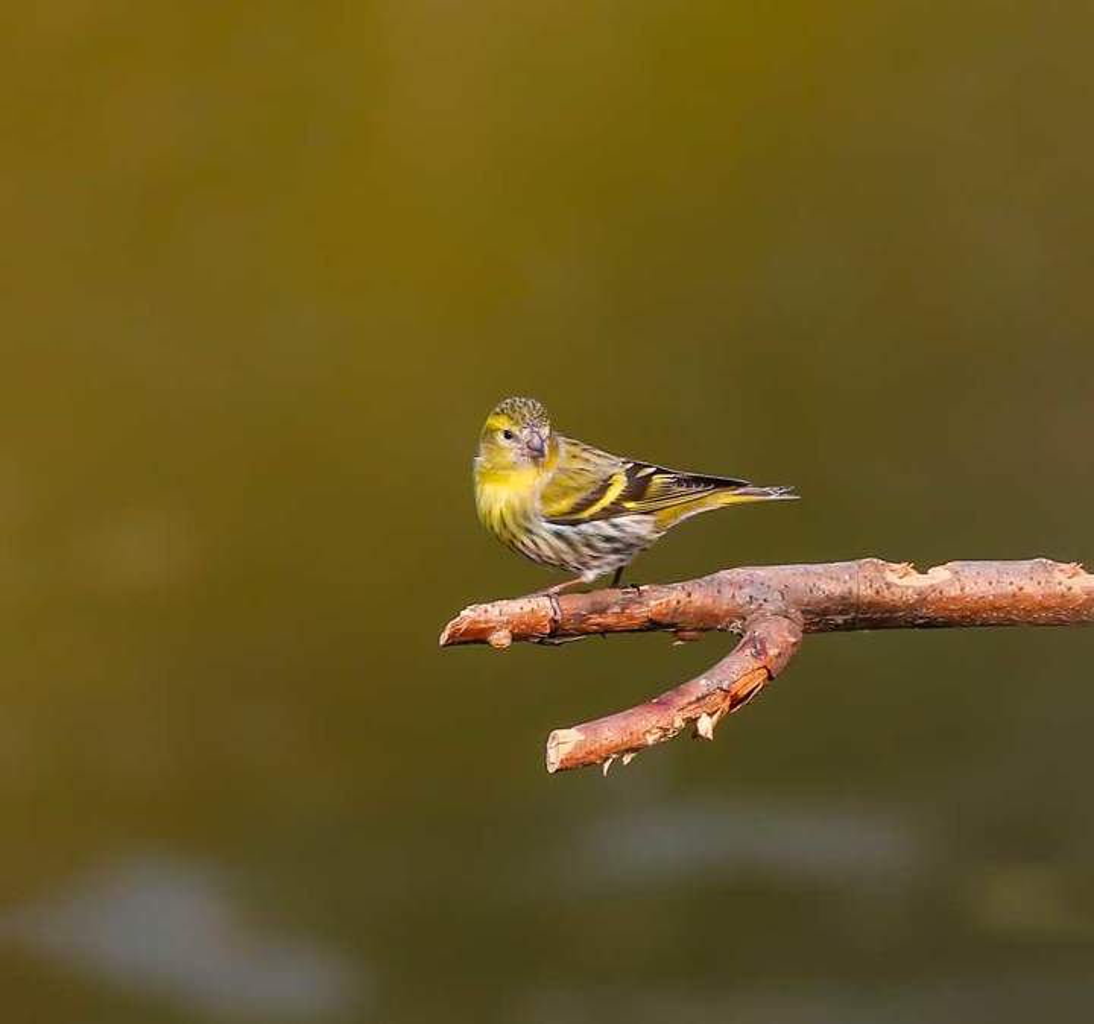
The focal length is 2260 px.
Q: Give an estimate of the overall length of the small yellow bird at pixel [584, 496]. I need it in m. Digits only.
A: 0.110
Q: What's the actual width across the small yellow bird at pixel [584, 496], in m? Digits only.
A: 0.048
